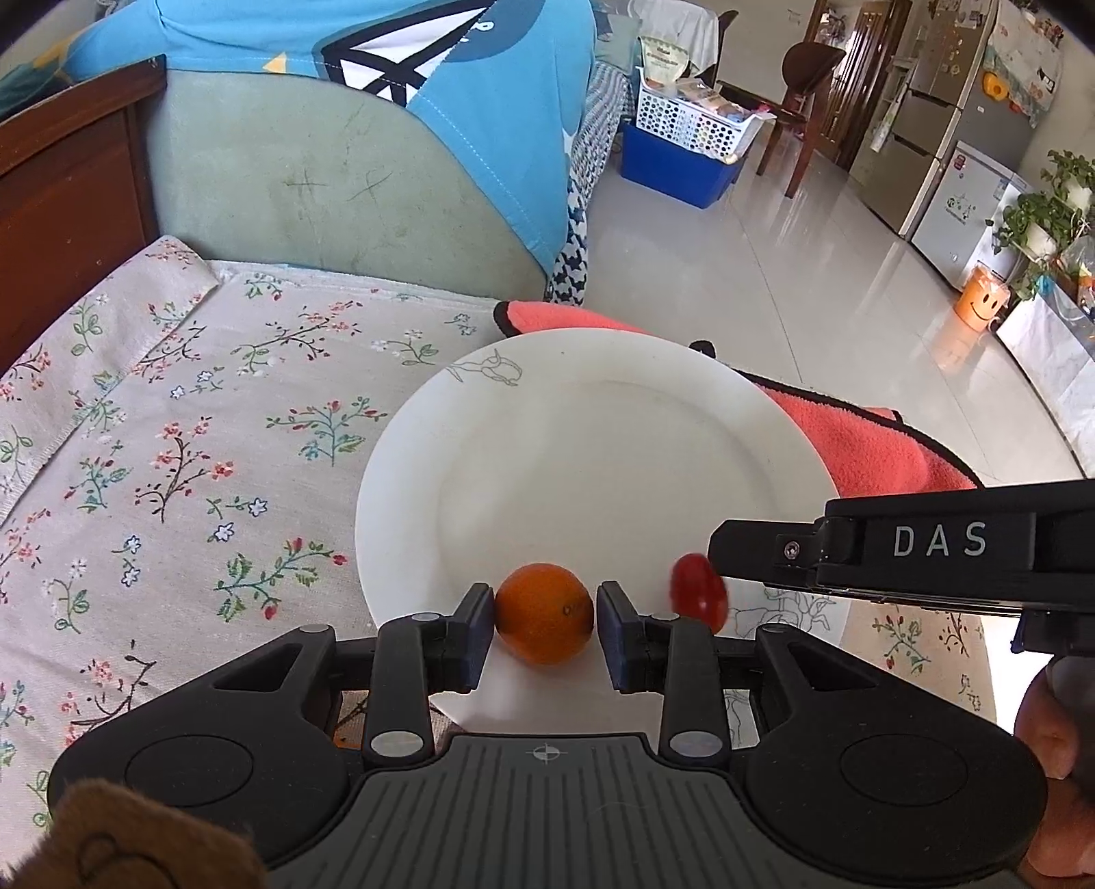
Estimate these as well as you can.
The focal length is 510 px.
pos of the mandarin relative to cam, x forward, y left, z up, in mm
(139, 2, -37)
